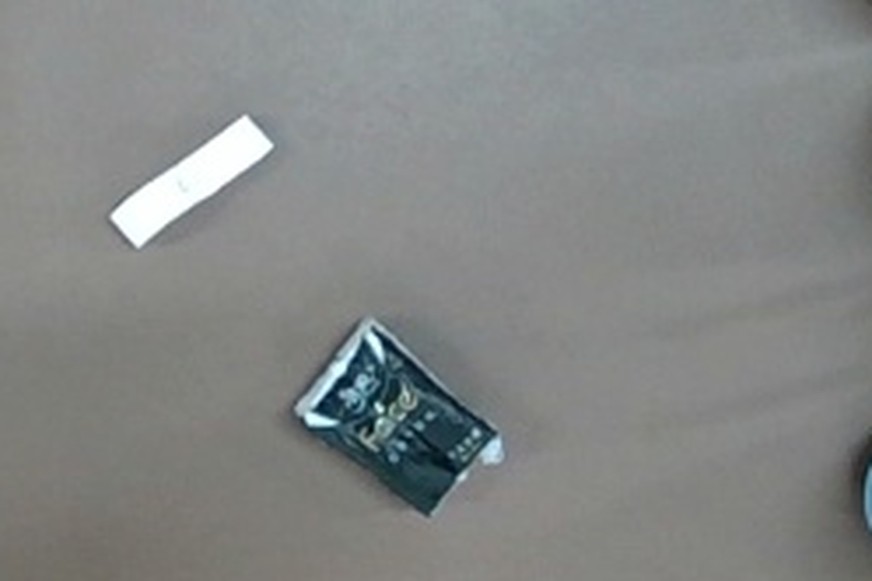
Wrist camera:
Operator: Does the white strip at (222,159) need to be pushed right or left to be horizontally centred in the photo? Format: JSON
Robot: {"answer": "right"}
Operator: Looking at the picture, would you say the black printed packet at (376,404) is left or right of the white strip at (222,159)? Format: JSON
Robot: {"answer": "right"}
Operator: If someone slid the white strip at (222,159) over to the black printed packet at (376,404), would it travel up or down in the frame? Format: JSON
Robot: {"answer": "down"}
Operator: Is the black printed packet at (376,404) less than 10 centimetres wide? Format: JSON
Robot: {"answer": true}
